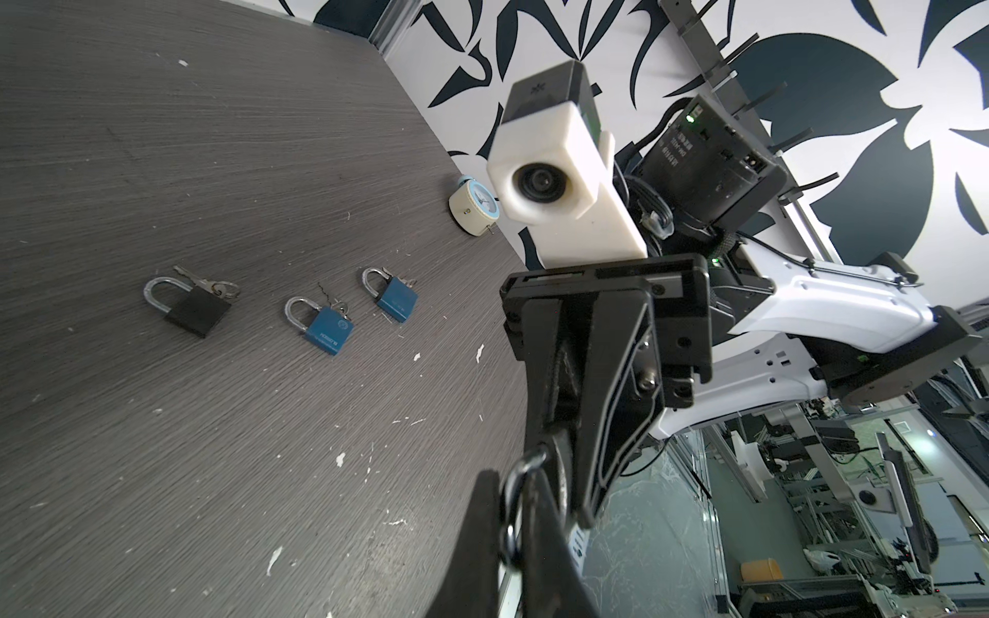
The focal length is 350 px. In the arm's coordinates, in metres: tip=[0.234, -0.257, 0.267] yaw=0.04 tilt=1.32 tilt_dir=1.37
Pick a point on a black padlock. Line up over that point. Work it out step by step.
Black padlock: at (192, 305)
Spot straight below the gripper: (233, 587)
Error right in the picture ~ -0.107 m
Error up in the picture ~ 0.155 m
Picture right, in the arm's axes = (cos(yaw), sin(yaw)) = (cos(0.04), sin(0.04)) = (0.999, 0.040)
Picture up, in the arm's axes = (-sin(yaw), cos(yaw)) = (-0.040, 0.999)
Move = error right * picture right + error up * picture up = -0.107 * (0.999, 0.040) + 0.155 * (-0.040, 0.999) = (-0.113, 0.151) m
Goal = tip + move = (0.234, -0.257) + (-0.113, 0.151) = (0.121, -0.106) m
Distance to move = sqrt((-0.113)**2 + 0.151**2) = 0.189 m
Lined up to begin with (within 0.02 m)? 0.189 >= 0.02, so no
